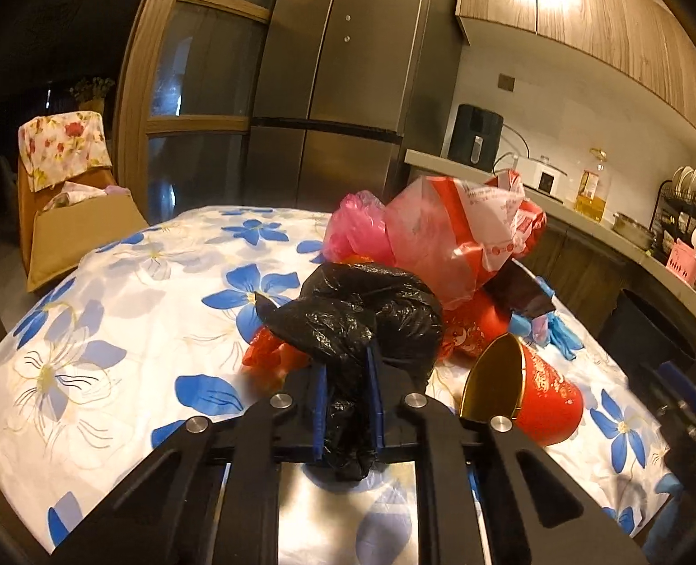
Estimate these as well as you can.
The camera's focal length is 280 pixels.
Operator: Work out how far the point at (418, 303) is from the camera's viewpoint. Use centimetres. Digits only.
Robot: 13
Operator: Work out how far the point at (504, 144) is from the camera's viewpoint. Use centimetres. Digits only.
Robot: 114
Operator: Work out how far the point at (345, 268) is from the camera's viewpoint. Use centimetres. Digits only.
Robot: 14
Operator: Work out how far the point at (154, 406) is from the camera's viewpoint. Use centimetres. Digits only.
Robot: 12
